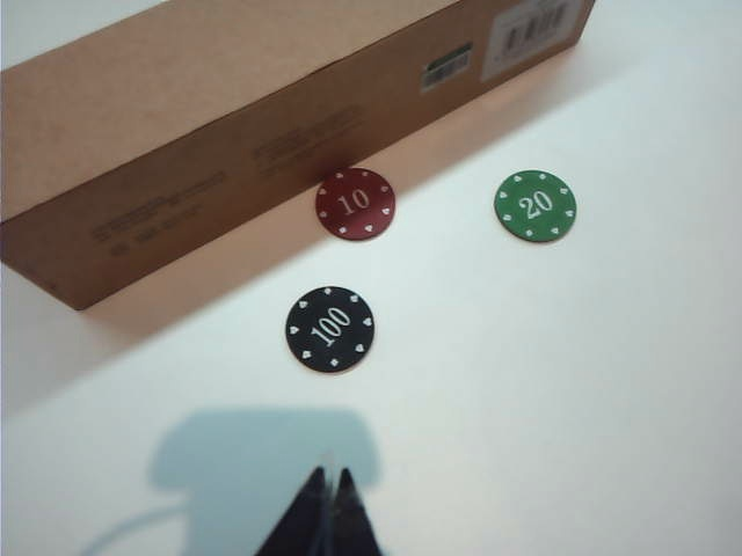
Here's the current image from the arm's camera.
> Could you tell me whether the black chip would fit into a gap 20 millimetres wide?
no
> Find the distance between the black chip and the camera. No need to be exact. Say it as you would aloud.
two hundred twenty-eight millimetres
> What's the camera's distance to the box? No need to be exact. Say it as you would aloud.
one hundred eighty-five millimetres
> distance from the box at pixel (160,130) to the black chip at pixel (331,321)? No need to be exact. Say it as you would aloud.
ninety-nine millimetres
